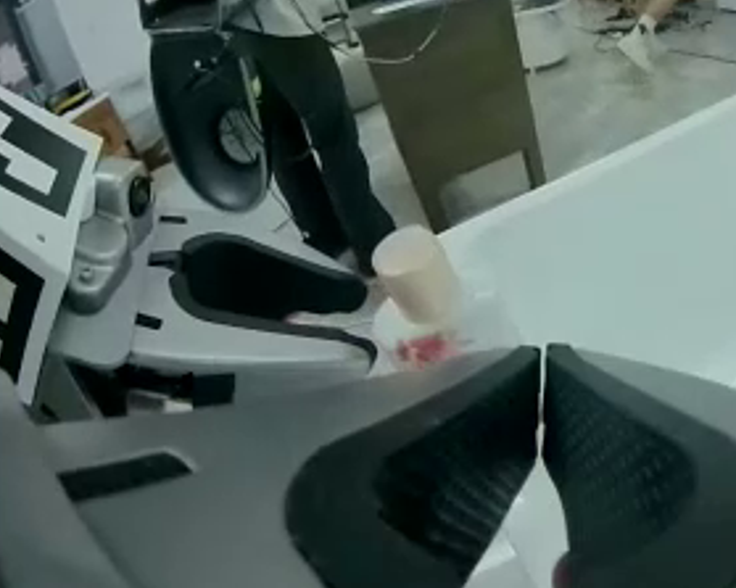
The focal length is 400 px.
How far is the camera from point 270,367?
17.6cm

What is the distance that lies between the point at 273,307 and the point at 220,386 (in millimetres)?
69

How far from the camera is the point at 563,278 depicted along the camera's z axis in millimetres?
531

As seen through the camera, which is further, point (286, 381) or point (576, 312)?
point (576, 312)

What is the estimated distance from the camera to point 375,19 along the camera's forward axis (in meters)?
0.969

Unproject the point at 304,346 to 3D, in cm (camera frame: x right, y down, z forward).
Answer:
(-2.6, 2.2, 18.4)

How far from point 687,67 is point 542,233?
83.07 inches

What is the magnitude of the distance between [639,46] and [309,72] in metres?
2.002

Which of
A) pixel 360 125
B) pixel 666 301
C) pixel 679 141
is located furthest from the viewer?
pixel 360 125

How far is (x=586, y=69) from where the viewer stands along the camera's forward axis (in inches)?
75.74

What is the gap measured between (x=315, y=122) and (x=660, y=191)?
90.8cm

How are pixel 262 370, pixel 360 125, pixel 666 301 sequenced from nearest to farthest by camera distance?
1. pixel 262 370
2. pixel 666 301
3. pixel 360 125

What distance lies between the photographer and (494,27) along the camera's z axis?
95.2 cm

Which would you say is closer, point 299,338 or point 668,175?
point 299,338

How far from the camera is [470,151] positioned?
123.7cm

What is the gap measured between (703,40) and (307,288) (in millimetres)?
3008

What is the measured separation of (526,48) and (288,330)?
2.587 metres

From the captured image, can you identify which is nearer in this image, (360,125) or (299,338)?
(299,338)

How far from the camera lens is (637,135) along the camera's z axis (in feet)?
4.292

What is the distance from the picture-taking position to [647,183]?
46.7 centimetres

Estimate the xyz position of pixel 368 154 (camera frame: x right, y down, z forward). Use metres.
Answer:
(-0.030, -0.737, 2.157)

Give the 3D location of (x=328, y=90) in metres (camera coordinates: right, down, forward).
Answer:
(-0.137, -0.521, 1.027)

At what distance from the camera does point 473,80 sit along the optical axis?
106.9 centimetres
